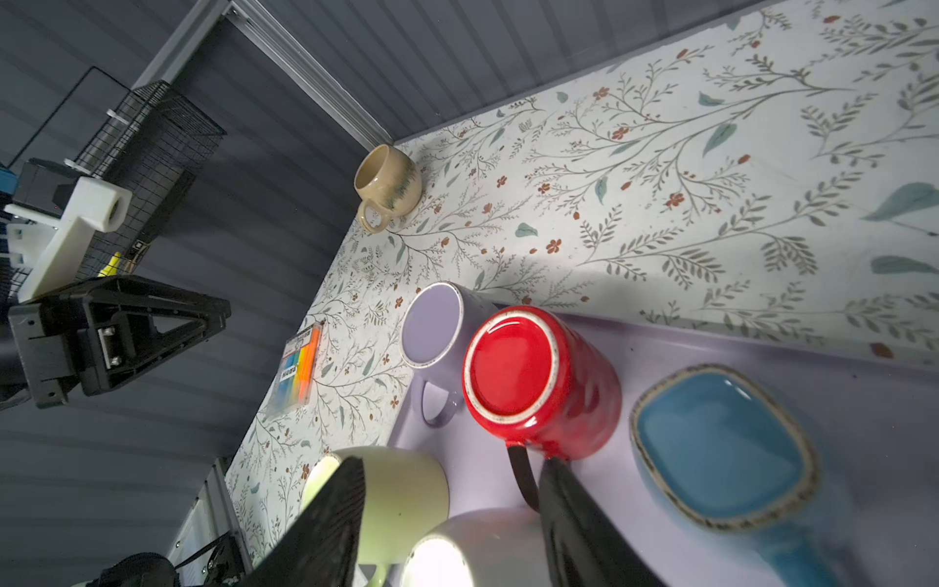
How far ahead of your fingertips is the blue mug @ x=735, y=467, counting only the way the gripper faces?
Around 13 mm.
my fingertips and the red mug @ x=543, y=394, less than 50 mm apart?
No.
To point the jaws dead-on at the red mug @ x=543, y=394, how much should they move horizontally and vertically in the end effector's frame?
Right: 53 mm / down: 48 mm.
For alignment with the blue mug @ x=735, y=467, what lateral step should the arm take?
Right: 100 mm.
